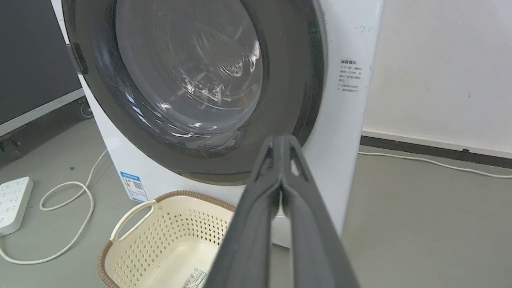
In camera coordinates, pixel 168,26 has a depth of 45.9 cm.
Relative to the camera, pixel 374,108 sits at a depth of 88.4 cm.
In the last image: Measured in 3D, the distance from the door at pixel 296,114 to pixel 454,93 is 70.3 cm.
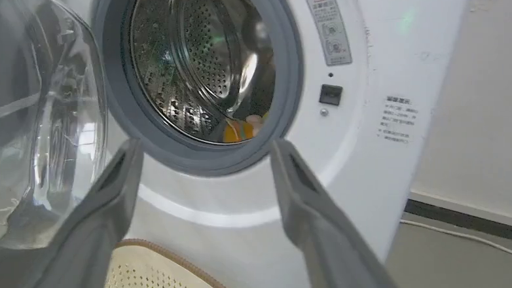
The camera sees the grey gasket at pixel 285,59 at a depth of 37.1 cm.
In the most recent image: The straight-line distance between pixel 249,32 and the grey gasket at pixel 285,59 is 41.5 cm.
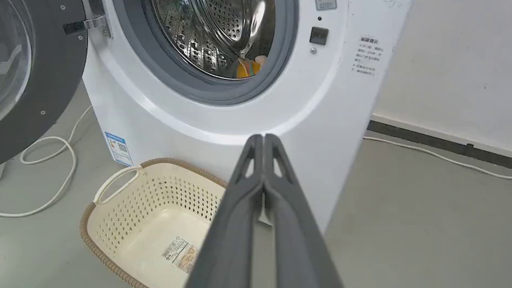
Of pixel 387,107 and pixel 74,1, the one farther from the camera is pixel 387,107.
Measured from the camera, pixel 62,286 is 55.0 cm away.
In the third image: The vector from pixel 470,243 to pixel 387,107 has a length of 45.5 cm.
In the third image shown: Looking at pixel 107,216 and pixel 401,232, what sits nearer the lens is pixel 107,216.
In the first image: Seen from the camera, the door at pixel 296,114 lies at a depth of 36.2 cm.
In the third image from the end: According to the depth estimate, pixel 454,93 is 74.8 cm from the camera.
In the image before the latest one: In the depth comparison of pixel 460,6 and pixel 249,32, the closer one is pixel 460,6.
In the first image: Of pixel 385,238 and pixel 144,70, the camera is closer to pixel 144,70.
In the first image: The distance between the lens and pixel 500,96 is 69.9 cm.
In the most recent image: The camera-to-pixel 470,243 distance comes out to 66.1 cm.
